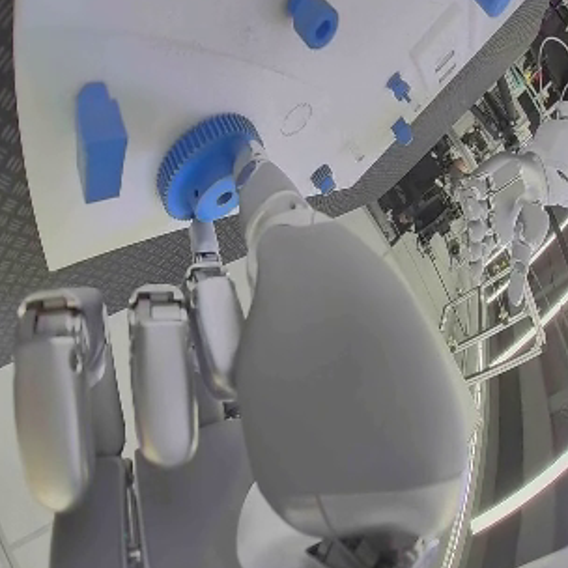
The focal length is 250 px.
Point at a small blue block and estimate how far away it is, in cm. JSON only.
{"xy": [101, 139], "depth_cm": 5.8}
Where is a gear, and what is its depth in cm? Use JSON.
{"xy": [206, 169], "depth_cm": 12.3}
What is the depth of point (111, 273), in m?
0.182
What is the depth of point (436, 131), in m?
0.461
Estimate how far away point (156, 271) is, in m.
0.232
